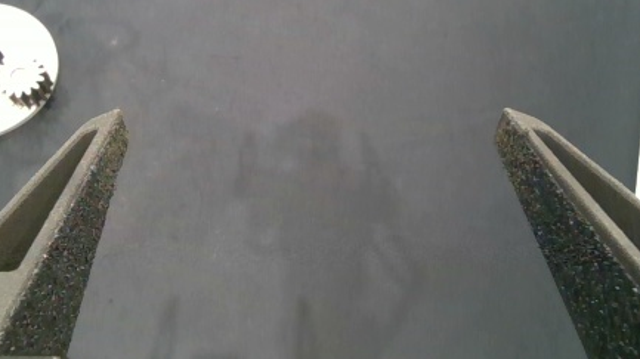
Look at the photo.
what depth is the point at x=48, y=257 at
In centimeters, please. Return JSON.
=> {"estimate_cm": 8}
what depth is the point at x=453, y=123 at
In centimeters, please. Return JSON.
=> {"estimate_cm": 49}
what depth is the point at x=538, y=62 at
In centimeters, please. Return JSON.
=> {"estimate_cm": 54}
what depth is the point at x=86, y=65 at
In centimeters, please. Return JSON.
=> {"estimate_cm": 43}
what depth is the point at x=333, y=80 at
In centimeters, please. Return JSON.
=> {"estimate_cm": 48}
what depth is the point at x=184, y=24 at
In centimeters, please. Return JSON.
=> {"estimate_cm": 46}
